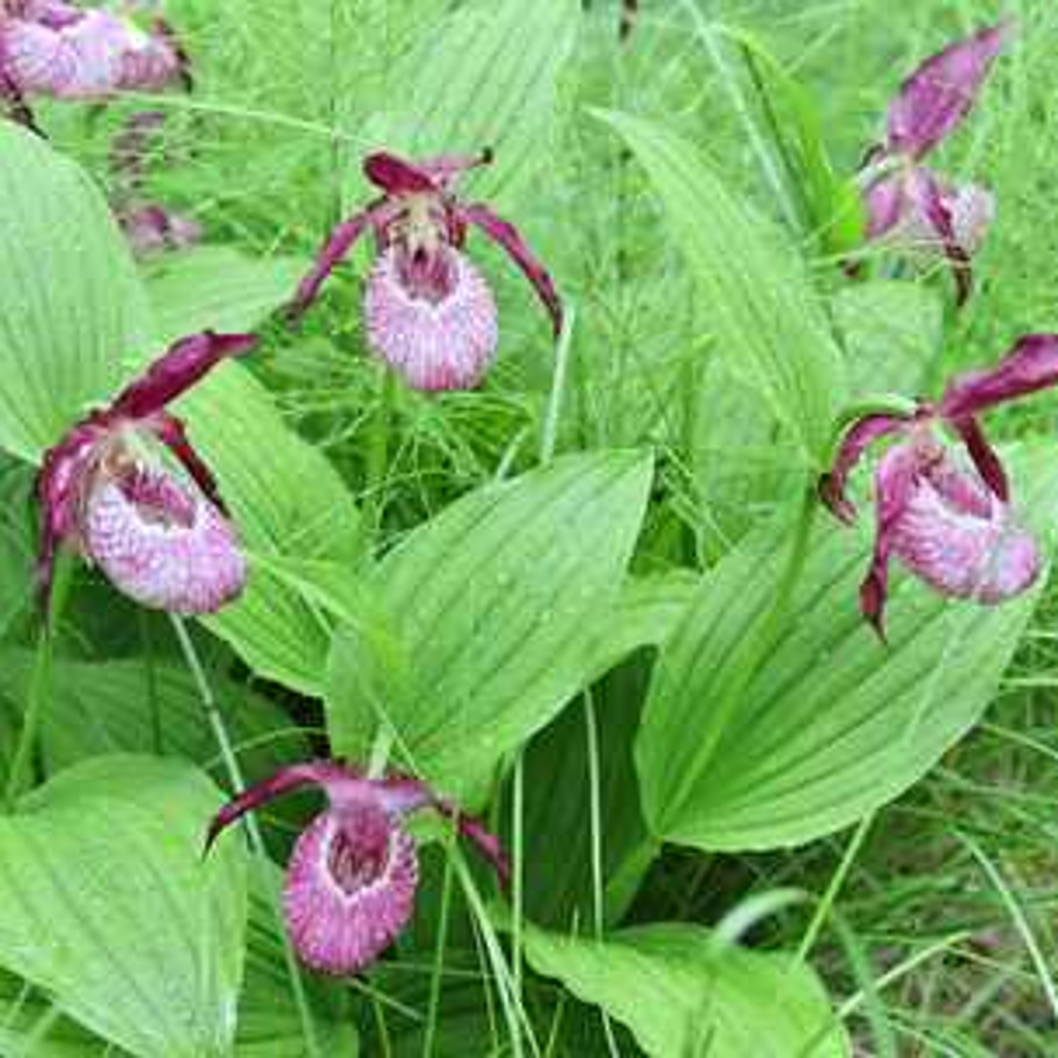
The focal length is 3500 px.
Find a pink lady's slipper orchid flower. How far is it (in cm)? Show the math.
Pixel: (951, 492)
Edges: (868, 617), (1056, 335)
Span in the image = √((1056 − 868)² + (617 − 335)²) = 339 px
Physical span ≈ 8.0 cm
Distance from the camera = focal length × physical span / span in the image = 3500 × 8.0 / 339 = 82.6 cm
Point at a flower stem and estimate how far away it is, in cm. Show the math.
Pixel: (36, 697)
Edges: (8, 805), (60, 579)
Span in the image = √((60 − 8)² + (805 − 579)²) = 232 px
Physical span ≈ 5.9 cm
Distance from the camera = focal length × physical span / span in the image = 3500 × 5.9 / 232 = 89.0 cm
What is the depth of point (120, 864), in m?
0.844
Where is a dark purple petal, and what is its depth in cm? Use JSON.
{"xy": [1031, 374], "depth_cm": 79.1}
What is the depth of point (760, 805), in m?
0.879
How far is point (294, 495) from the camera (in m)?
0.912
